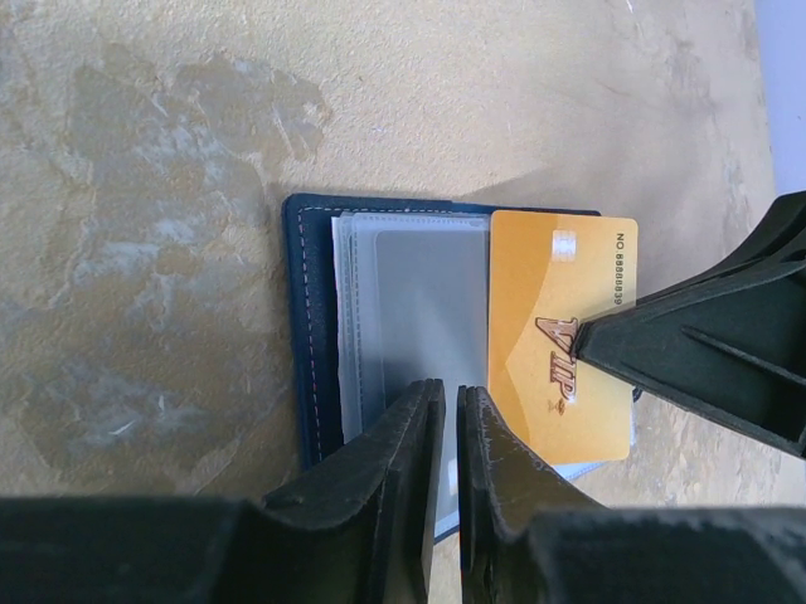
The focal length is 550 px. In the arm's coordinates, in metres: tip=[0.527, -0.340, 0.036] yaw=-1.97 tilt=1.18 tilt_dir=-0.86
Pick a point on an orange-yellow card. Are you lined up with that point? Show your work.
Orange-yellow card: at (563, 254)
Where the gripper would land if lowered vertically: (401, 392)
Gap right in the picture ≈ 0.050 m
Gap up in the picture ≈ 0.046 m
Picture right, in the arm's axes = (cos(yaw), sin(yaw)) = (cos(-1.97), sin(-1.97)) = (-0.389, -0.921)
Picture up, in the arm's axes = (-sin(yaw), cos(yaw)) = (0.921, -0.389)
Move = gap right × picture right + gap up × picture up = 0.050 × (-0.389, -0.921) + 0.046 × (0.921, -0.389) = (0.023, -0.064) m
Target = tip + move = (0.527, -0.340) + (0.023, -0.064) = (0.550, -0.404) m
Length of the move = √(0.023² + (-0.064)²) = 0.068 m
Lined up (within 0.02 m)? 0.068 ≥ 0.02, so no
